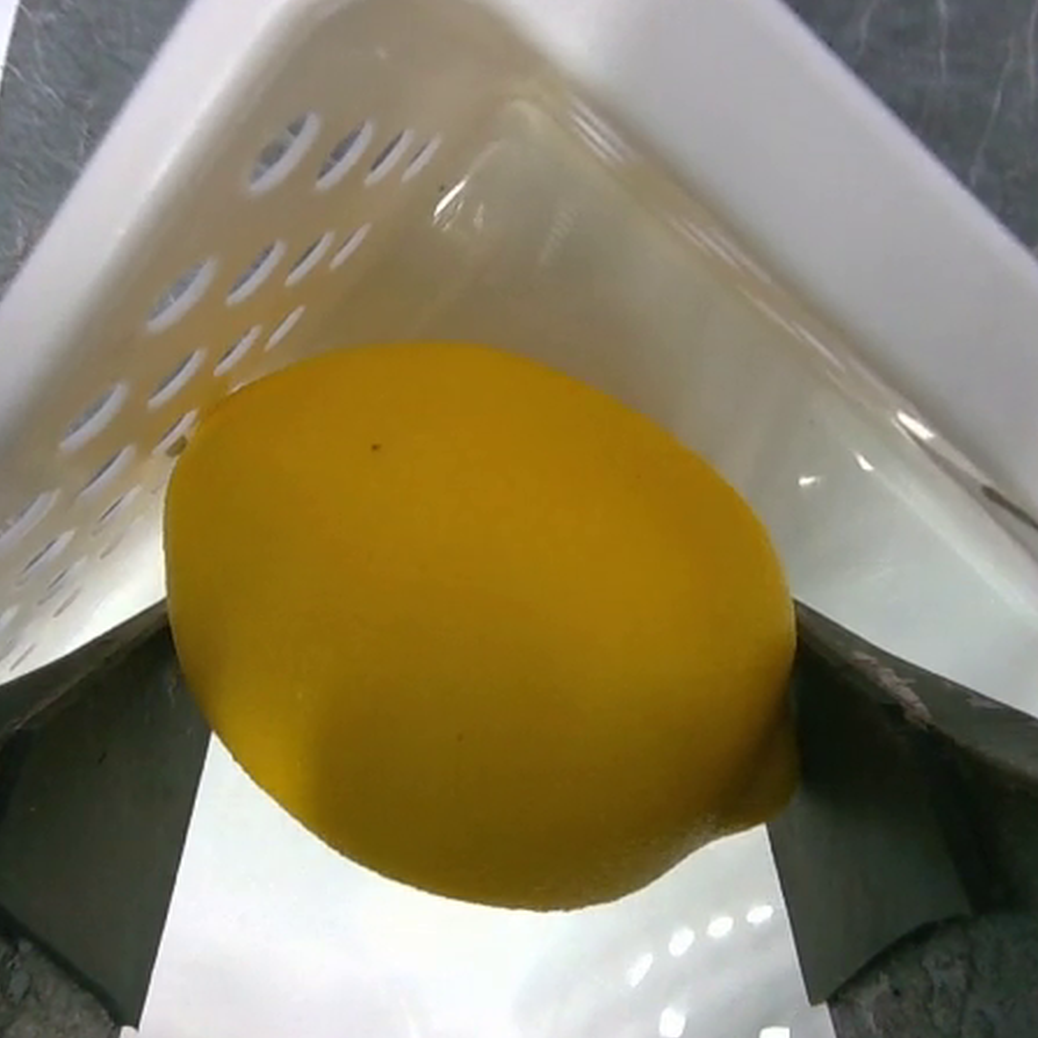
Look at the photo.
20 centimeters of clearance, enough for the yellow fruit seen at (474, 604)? yep
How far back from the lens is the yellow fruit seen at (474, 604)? 9.9 centimeters
